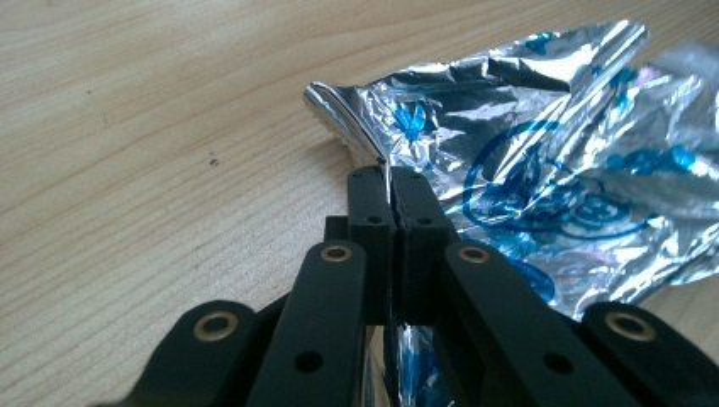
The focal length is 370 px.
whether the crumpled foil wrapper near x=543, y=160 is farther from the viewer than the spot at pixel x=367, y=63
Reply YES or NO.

NO

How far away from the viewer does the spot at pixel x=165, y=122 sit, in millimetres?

124 millimetres

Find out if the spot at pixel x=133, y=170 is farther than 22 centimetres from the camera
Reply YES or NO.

NO

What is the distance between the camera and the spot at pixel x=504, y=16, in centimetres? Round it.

16 centimetres

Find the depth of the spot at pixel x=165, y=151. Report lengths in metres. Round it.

0.12 metres

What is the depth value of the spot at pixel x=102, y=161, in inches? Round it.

5 inches

